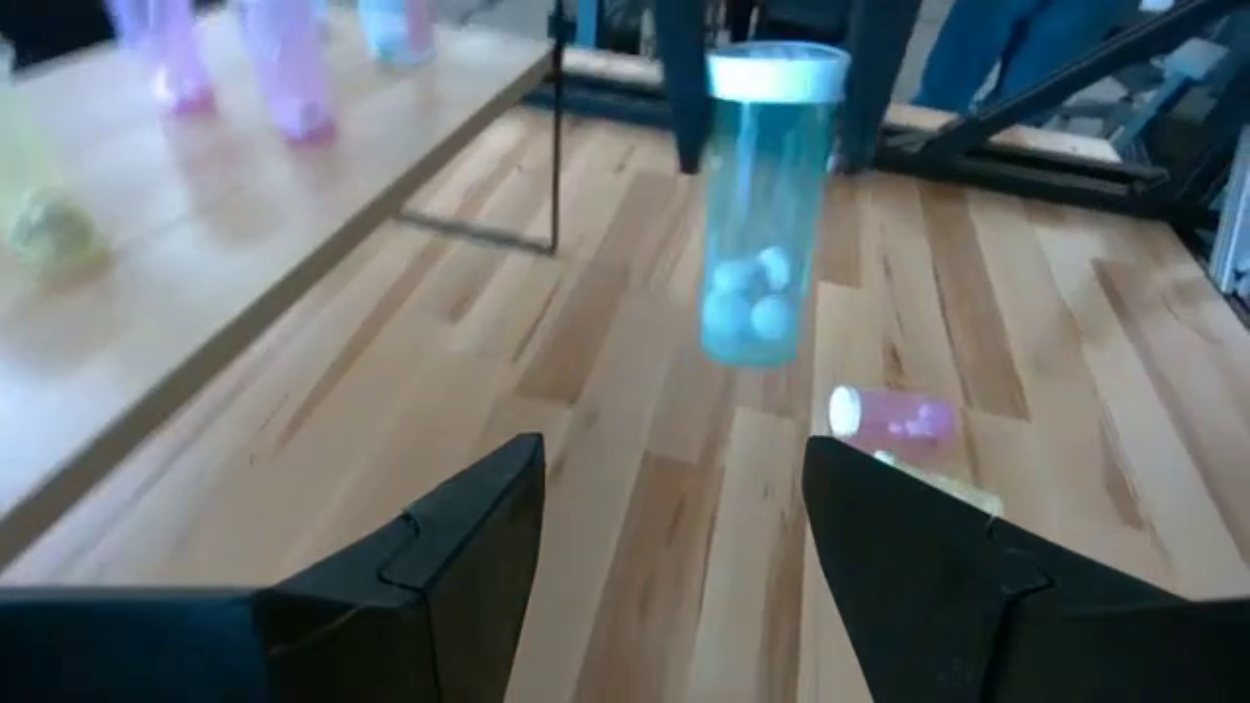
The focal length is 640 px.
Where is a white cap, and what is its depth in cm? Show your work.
Position in the image: (762, 71)
Endpoints: (709, 72), (846, 72)
Apparent size = 846 − 709 = 137 px
Actual size ≈ 2.8 cm
Distance from the camera = focal length × actual size / apparent size = 640 × 2.8 / 137 = 13.1 cm
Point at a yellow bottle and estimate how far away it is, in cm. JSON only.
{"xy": [45, 223], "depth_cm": 18.4}
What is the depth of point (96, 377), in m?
0.154
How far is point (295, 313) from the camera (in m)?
0.394
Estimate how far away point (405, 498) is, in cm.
30.4
